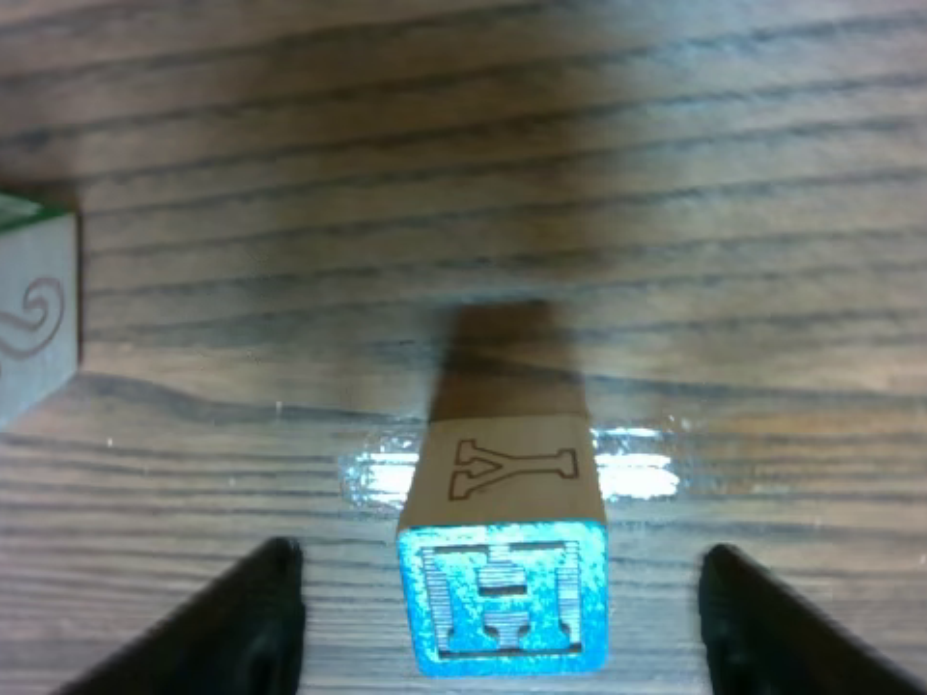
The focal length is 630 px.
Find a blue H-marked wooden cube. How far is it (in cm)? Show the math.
Location: (505, 541)
Opposite edges: (398, 550), (605, 542)
Size in the image = √((605 - 398)² + (550 - 542)²) = 207 px
Physical size ≈ 2.9 cm
Depth = focal length × physical size / size in the image = 630 × 2.9 / 207 = 8.8 cm
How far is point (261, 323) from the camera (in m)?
0.108
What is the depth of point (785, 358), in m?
0.110
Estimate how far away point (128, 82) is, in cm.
9.3
